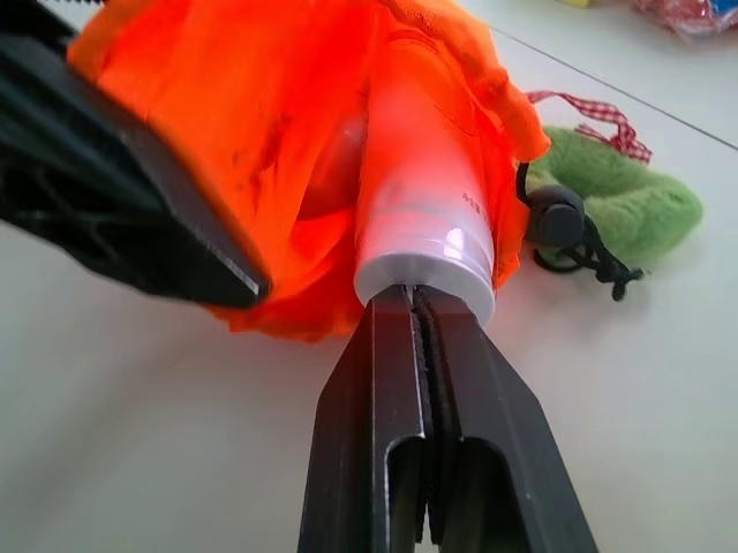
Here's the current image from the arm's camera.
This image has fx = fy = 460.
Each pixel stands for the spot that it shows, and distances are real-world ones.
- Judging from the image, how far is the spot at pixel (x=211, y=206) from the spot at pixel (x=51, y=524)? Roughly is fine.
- 81 mm
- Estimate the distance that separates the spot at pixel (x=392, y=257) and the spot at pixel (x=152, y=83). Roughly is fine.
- 52 mm
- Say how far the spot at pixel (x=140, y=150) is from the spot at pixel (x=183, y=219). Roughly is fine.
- 12 mm
